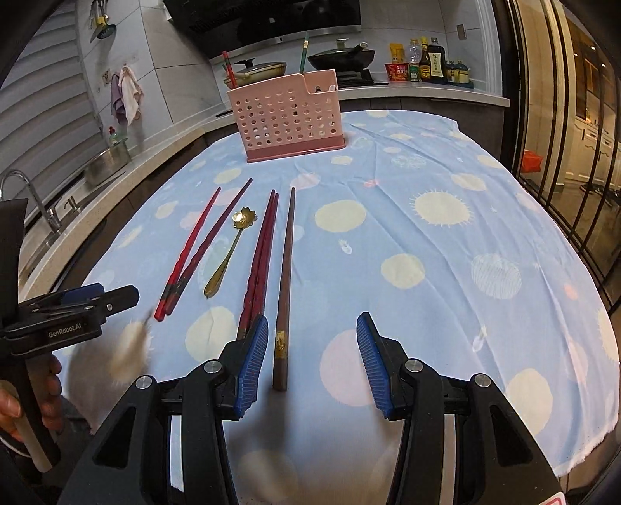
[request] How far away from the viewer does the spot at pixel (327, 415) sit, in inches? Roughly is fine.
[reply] About 4in.
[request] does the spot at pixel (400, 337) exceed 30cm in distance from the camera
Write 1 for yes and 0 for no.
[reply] 0
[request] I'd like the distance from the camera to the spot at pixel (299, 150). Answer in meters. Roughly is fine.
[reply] About 0.39m.
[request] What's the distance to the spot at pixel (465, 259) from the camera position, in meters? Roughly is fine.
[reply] About 0.17m.
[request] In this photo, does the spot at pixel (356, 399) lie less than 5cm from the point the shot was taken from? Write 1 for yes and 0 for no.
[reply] 0
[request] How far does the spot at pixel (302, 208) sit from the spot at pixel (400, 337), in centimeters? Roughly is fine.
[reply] About 17cm.
